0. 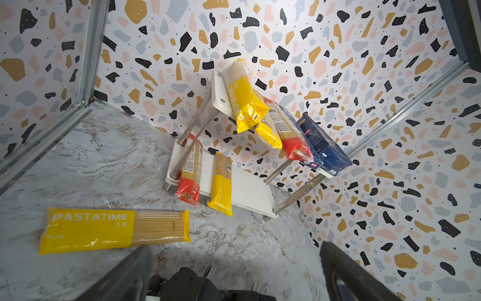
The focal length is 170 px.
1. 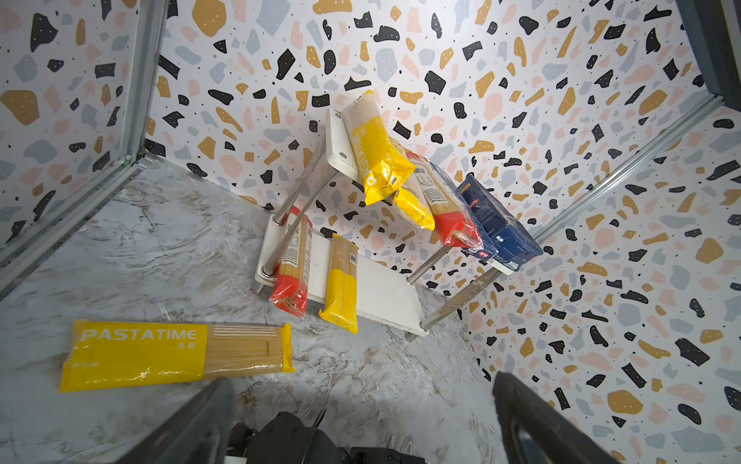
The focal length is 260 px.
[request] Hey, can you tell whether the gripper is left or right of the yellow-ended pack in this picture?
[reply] right
